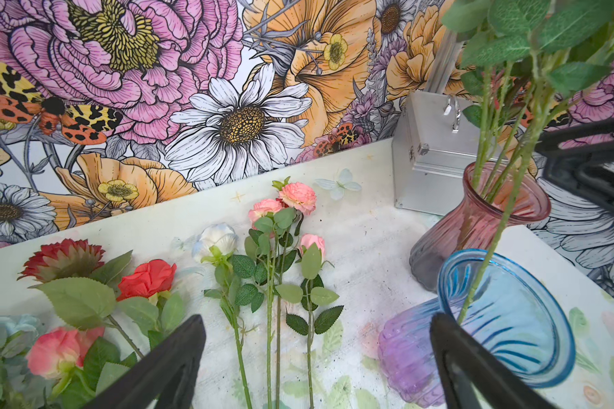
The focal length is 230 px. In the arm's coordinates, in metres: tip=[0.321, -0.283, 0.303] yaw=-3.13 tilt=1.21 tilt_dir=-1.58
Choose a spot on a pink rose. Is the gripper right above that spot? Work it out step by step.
Pink rose: at (60, 348)
Spot straight below the gripper: (310, 394)
Gap right in the picture: about -0.319 m
Gap up in the picture: about 0.039 m
Picture right, in the arm's axes = (cos(yaw), sin(yaw)) = (cos(-3.13), sin(-3.13)) = (-1.000, -0.012)
Picture up, in the arm's axes = (-sin(yaw), cos(yaw)) = (0.012, -1.000)
Move = gap right * picture right + gap up * picture up = -0.319 * (-1.000, -0.012) + 0.039 * (0.012, -1.000) = (0.319, -0.035) m
Target = tip + move = (0.321, -0.283) + (0.319, -0.035) = (0.640, -0.318) m
Distance to move = sqrt(0.319^2 + (-0.035)^2) = 0.321 m
Lined up (within 0.02 m)? 0.321 >= 0.02, so no
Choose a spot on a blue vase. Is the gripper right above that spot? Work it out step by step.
Blue vase: at (515, 319)
Spot straight below the gripper: (310, 394)
Gap right in the picture: about 0.184 m
Gap up in the picture: about 0.038 m
Picture right, in the arm's axes = (cos(yaw), sin(yaw)) = (cos(-3.13), sin(-3.13)) = (-1.000, -0.012)
Picture up, in the arm's axes = (-sin(yaw), cos(yaw)) = (0.012, -1.000)
Move = gap right * picture right + gap up * picture up = 0.184 * (-1.000, -0.012) + 0.038 * (0.012, -1.000) = (-0.184, -0.040) m
Target = tip + move = (0.321, -0.283) + (-0.184, -0.040) = (0.137, -0.323) m
Distance to move = sqrt((-0.184)^2 + (-0.040)^2) = 0.188 m
Lined up (within 0.02 m)? 0.188 >= 0.02, so no
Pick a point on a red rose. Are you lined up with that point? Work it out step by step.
Red rose: at (151, 279)
Spot straight below the gripper: (310, 394)
Gap right in the picture: about -0.255 m
Gap up in the picture: about 0.131 m
Picture right, in the arm's axes = (cos(yaw), sin(yaw)) = (cos(-3.13), sin(-3.13)) = (-1.000, -0.012)
Picture up, in the arm's axes = (-sin(yaw), cos(yaw)) = (0.012, -1.000)
Move = gap right * picture right + gap up * picture up = -0.255 * (-1.000, -0.012) + 0.131 * (0.012, -1.000) = (0.257, -0.128) m
Target = tip + move = (0.321, -0.283) + (0.257, -0.128) = (0.578, -0.411) m
Distance to move = sqrt(0.257^2 + (-0.128)^2) = 0.287 m
Lined up (within 0.02 m)? 0.287 >= 0.02, so no
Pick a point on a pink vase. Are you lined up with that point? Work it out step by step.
Pink vase: at (465, 229)
Spot straight below the gripper: (310, 394)
Gap right in the picture: about 0.218 m
Gap up in the picture: about 0.164 m
Picture right, in the arm's axes = (cos(yaw), sin(yaw)) = (cos(-3.13), sin(-3.13)) = (-1.000, -0.012)
Picture up, in the arm's axes = (-sin(yaw), cos(yaw)) = (0.012, -1.000)
Move = gap right * picture right + gap up * picture up = 0.218 * (-1.000, -0.012) + 0.164 * (0.012, -1.000) = (-0.216, -0.167) m
Target = tip + move = (0.321, -0.283) + (-0.216, -0.167) = (0.105, -0.450) m
Distance to move = sqrt((-0.216)^2 + (-0.167)^2) = 0.273 m
Lined up (within 0.02 m)? 0.273 >= 0.02, so no
